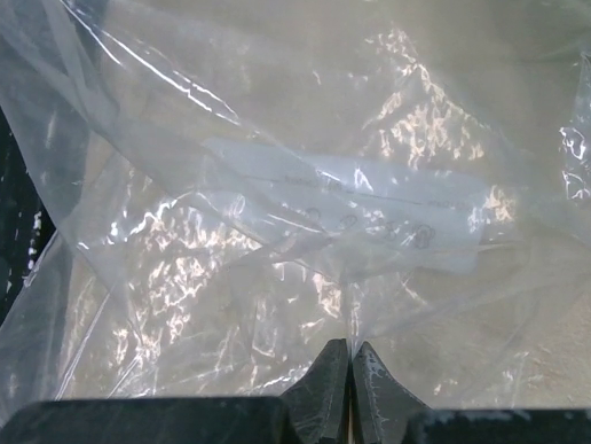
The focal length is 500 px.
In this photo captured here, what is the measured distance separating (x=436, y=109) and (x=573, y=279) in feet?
0.304

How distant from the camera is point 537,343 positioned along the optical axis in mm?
188

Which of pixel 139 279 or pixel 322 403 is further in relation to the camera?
pixel 139 279

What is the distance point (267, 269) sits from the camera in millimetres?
214

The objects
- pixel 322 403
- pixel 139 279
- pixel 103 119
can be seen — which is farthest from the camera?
pixel 103 119

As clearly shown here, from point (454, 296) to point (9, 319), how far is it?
190 mm

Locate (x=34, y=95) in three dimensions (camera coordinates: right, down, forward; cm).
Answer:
(-12.2, -6.0, 25.2)

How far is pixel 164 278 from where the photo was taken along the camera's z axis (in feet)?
0.723

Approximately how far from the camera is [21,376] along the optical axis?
221 mm

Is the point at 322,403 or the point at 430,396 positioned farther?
the point at 430,396

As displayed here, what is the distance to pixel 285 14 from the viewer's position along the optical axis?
0.239 meters

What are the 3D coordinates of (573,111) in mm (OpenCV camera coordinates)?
(120, -48, 202)

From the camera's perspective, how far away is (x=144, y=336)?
8.55 inches

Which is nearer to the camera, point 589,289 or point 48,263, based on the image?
point 589,289

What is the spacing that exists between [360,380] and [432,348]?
0.335ft

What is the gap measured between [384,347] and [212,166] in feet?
0.354

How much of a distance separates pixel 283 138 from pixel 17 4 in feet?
0.502

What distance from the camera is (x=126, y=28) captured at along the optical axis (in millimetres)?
251

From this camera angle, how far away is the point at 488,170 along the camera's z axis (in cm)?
20.5

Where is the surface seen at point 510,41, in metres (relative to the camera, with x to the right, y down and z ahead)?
(0.097, -0.082, 0.215)

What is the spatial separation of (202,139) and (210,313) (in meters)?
0.078

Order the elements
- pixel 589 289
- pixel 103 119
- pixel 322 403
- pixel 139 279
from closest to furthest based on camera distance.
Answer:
pixel 322 403 → pixel 589 289 → pixel 139 279 → pixel 103 119

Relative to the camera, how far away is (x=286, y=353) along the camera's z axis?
206 mm
